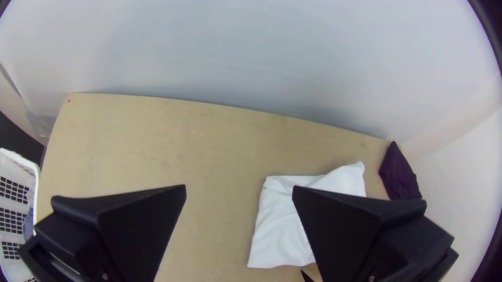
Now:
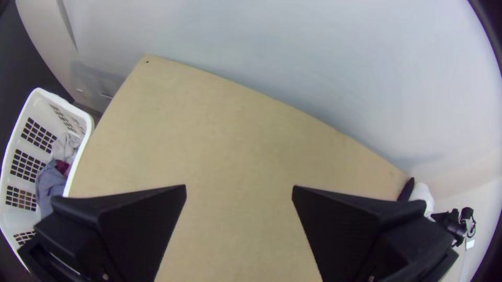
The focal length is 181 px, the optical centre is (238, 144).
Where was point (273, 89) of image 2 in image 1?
[182, 89]
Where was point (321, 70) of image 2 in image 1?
[220, 51]
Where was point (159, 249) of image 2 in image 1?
on the gripper
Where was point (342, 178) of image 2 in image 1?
[290, 169]
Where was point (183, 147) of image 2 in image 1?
[101, 176]
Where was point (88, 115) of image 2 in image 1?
[33, 163]
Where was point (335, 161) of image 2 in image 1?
[276, 150]
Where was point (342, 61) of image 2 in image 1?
[239, 31]
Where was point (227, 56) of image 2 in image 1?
[124, 72]
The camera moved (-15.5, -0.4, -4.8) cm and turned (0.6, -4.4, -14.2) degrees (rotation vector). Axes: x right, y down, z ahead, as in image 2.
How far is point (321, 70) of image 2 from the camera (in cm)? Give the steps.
In image 1: (220, 51)
Lens distortion: too large to triangulate
Depth ≈ 35.2 cm
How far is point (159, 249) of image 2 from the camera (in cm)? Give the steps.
In image 1: it moves with the camera, so can't triangulate
Depth ≈ 7.1 cm
